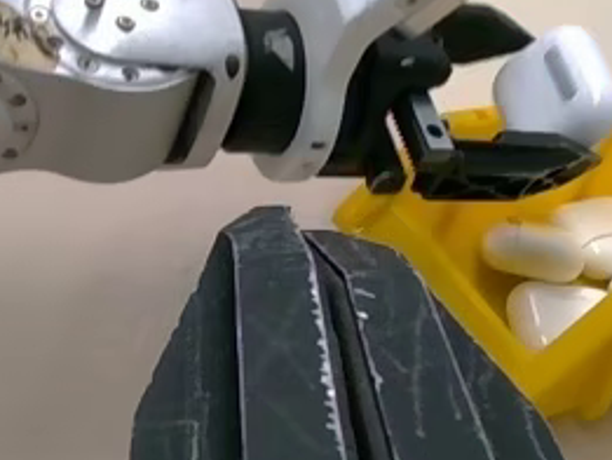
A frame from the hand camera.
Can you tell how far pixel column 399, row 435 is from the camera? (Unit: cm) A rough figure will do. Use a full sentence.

The distance between the camera and pixel column 399, row 435 comes out to 6cm.

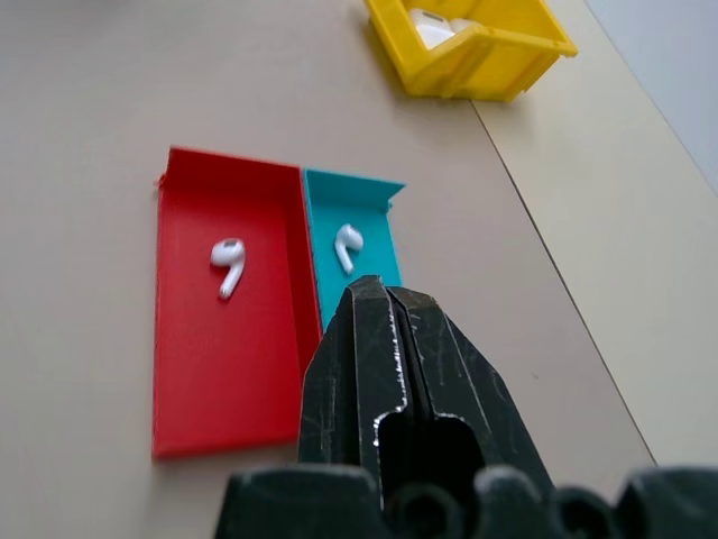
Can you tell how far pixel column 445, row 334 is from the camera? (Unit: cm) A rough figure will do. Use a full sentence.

The distance between the camera and pixel column 445, row 334 comes out to 7cm.

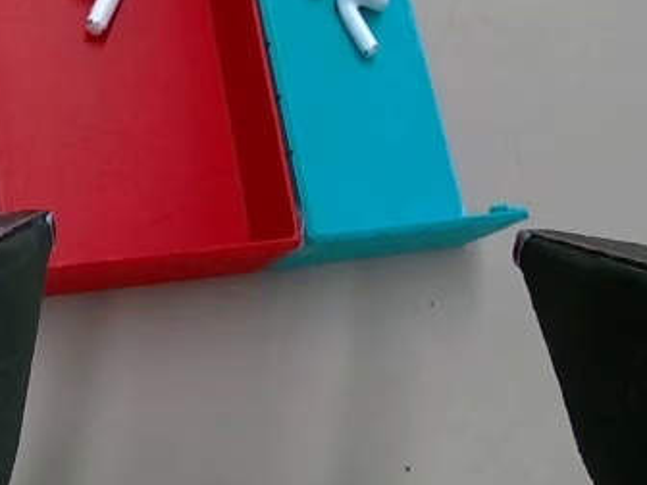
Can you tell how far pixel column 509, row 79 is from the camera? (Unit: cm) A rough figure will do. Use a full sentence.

The distance between the camera and pixel column 509, row 79 comes out to 28cm.

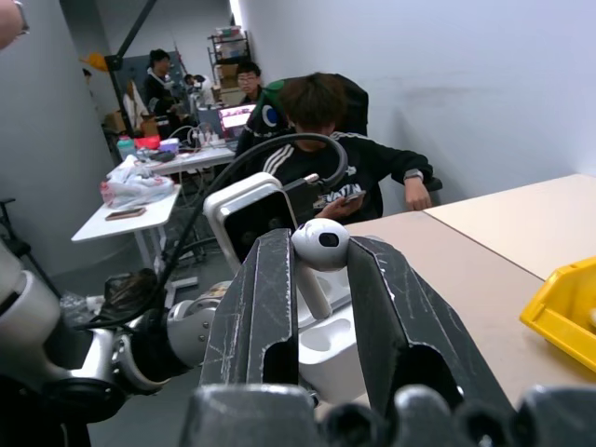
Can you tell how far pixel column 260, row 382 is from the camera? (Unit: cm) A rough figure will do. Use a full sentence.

The distance between the camera and pixel column 260, row 382 comes out to 5cm.

